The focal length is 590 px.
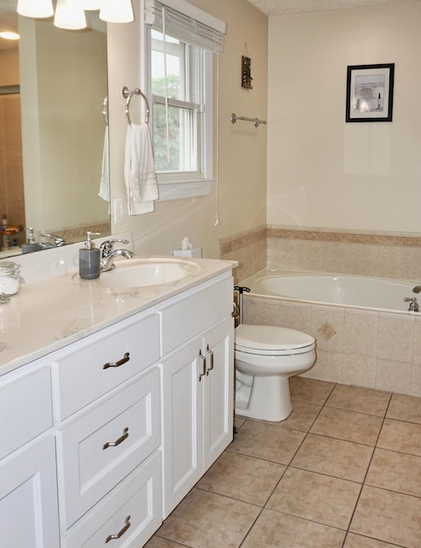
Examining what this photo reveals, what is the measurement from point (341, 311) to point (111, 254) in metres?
1.63

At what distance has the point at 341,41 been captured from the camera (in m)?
4.04

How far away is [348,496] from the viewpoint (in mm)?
2312

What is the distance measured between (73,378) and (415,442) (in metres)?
1.92

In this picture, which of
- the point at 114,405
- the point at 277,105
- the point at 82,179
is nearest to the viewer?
the point at 114,405

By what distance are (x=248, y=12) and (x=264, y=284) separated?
177 centimetres

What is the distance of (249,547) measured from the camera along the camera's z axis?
2.00 metres

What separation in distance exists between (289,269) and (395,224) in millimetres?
823

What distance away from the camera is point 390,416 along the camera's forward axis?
304cm

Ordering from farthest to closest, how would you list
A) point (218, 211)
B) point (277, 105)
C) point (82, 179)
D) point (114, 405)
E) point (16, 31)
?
point (277, 105) > point (218, 211) > point (82, 179) > point (16, 31) > point (114, 405)

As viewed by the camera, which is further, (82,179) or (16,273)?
(82,179)

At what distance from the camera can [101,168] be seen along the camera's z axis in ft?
7.99

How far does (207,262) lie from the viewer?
241 centimetres

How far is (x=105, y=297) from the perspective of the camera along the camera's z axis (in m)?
1.84

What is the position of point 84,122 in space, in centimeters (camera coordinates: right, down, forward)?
(-50, -60, 234)

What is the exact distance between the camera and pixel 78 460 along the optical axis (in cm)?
148

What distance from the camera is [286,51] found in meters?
4.19

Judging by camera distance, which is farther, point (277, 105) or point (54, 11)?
point (277, 105)

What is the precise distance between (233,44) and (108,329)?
8.37 feet

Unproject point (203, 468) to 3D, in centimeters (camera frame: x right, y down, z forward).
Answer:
(-3, 75, 228)

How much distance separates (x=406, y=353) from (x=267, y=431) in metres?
0.98

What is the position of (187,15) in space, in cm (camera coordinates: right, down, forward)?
(-11, -125, 288)

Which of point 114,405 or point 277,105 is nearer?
point 114,405
